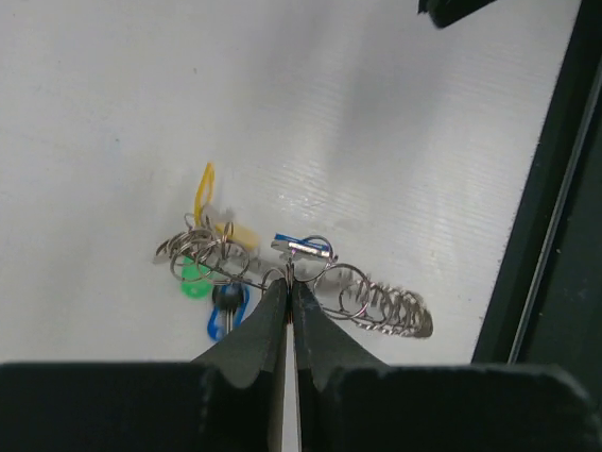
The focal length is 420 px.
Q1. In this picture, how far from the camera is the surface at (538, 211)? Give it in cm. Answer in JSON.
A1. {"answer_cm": 31.2}

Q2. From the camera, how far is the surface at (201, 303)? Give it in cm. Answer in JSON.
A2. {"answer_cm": 30.2}

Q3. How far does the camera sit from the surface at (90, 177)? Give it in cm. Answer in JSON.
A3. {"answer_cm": 30.3}

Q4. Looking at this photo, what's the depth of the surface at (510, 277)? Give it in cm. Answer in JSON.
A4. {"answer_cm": 30.9}

